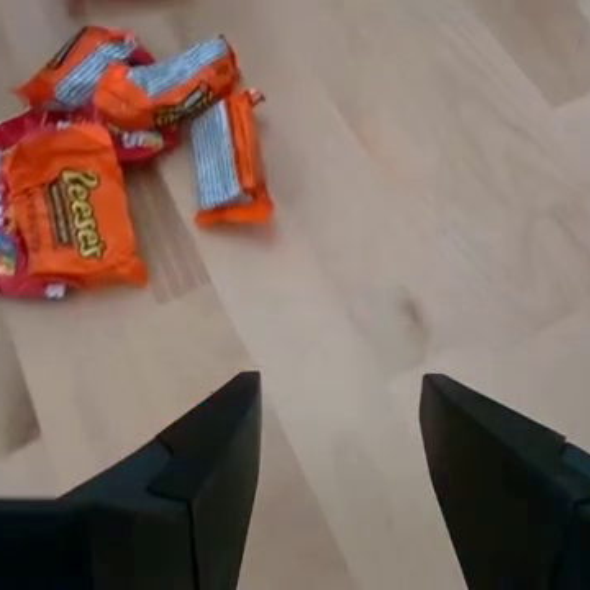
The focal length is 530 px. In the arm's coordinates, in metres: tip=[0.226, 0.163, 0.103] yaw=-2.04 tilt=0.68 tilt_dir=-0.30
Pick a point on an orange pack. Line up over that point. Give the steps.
Orange pack: at (64, 174)
Spot straight below the gripper: (360, 426)
Gap right in the image ≈ -0.128 m
Gap up in the image ≈ 0.110 m
Image right, in the arm's axes = (cos(yaw), sin(yaw)) = (cos(-2.04), sin(-2.04)) = (-0.452, -0.892)
Image up, in the arm's axes = (-sin(yaw), cos(yaw)) = (0.892, -0.452)
Move = gap right × image right + gap up × image up = -0.128 × (-0.452, -0.892) + 0.110 × (0.892, -0.452) = (0.156, 0.064) m
Target = tip + move = (0.226, 0.163) + (0.156, 0.064) = (0.382, 0.227) m
Length of the move = √(0.156² + 0.064²) = 0.169 m
Lined up already (within 0.02 m)? 0.169 ≥ 0.02, so no
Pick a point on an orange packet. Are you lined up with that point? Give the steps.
Orange packet: at (235, 202)
Spot straight below the gripper: (360, 426)
Gap right in the image ≈ -0.052 m
Gap up in the image ≈ 0.099 m
Image right, in the arm's axes = (cos(yaw), sin(yaw)) = (cos(-2.04), sin(-2.04)) = (-0.452, -0.892)
Image up, in the arm's axes = (-sin(yaw), cos(yaw)) = (0.892, -0.452)
Move = gap right × image right + gap up × image up = -0.052 × (-0.452, -0.892) + 0.099 × (0.892, -0.452) = (0.112, 0.002) m
Target = tip + move = (0.226, 0.163) + (0.112, 0.002) = (0.338, 0.165) m
Length of the move = √(0.112² + 0.002²) = 0.112 m
Lined up (within 0.02 m)? 0.112 ≥ 0.02, so no
